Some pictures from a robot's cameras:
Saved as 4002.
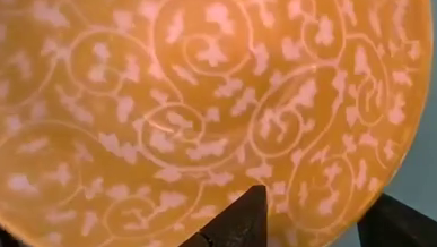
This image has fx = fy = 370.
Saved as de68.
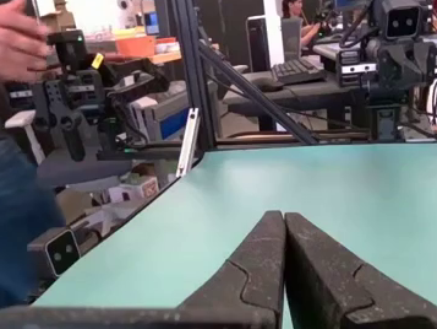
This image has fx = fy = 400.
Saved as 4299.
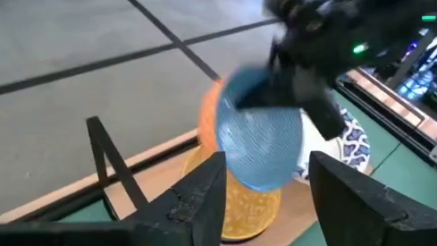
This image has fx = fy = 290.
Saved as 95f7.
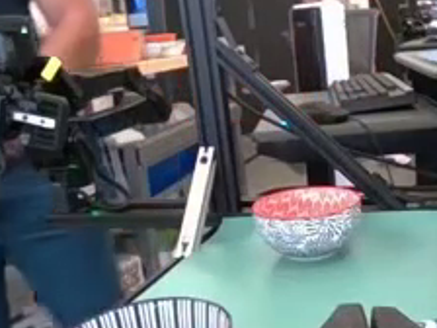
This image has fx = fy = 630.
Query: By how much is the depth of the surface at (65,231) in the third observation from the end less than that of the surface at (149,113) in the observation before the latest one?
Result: 1.198 m
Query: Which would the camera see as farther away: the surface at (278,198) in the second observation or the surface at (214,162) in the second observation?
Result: The surface at (214,162) in the second observation
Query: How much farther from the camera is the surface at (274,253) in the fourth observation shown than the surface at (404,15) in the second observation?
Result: 0.168 m
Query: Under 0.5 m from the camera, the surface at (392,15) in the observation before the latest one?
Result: Yep
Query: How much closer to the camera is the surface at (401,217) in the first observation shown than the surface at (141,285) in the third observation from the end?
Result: 0.353 m
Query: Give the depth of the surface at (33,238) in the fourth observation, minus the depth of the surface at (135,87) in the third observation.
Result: -0.836 m
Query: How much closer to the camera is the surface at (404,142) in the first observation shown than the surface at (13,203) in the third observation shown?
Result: 1.138 m
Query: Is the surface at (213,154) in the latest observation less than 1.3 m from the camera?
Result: Yep
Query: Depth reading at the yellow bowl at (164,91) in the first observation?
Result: About 0.136 m
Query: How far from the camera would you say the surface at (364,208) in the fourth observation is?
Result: About 0.796 m
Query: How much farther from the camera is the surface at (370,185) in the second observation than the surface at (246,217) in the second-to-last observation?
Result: 0.197 m
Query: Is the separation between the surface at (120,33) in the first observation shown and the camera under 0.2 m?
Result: Yep
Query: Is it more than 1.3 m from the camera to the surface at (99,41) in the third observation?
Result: Yep
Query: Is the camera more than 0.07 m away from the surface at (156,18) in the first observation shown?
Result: Yep
